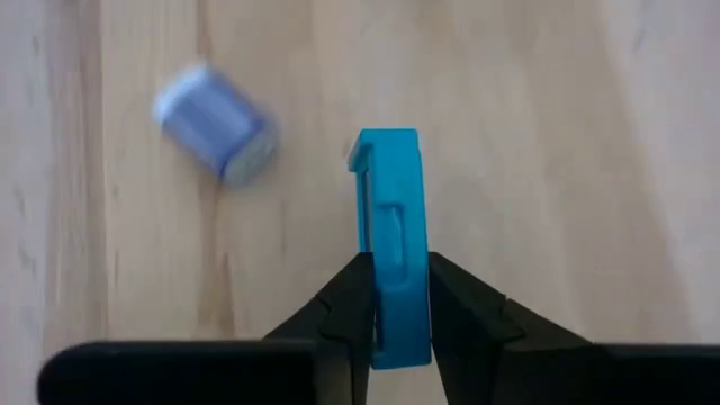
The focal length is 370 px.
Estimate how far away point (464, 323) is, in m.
0.07
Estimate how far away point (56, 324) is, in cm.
13.5
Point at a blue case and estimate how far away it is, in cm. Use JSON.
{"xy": [386, 164], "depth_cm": 9.7}
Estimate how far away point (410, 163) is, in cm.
9.8
